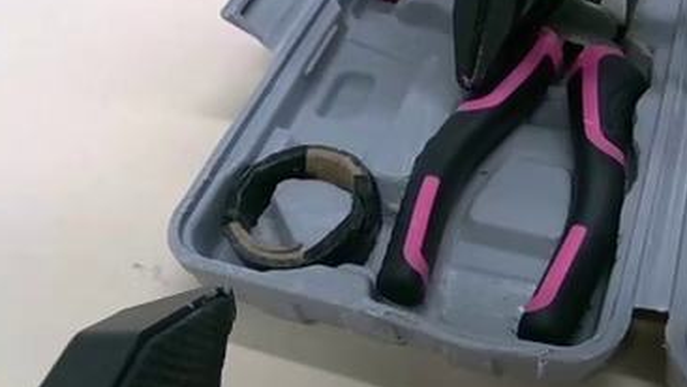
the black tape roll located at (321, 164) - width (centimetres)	4.4
